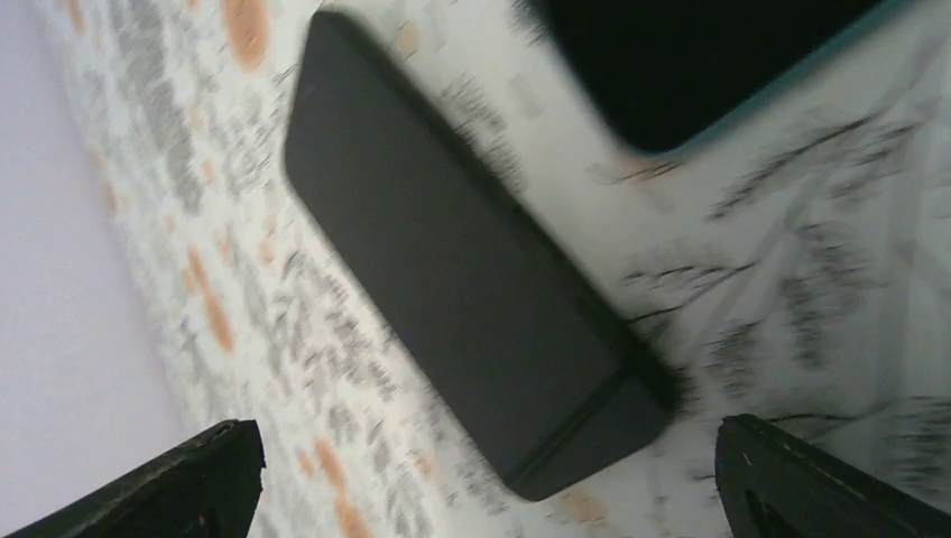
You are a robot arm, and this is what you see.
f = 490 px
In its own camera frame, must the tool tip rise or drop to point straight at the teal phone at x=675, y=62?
up
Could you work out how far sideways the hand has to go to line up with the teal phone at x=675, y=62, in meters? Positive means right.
0.031
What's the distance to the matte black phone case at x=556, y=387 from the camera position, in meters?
0.118
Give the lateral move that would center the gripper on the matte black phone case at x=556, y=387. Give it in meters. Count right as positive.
0.017
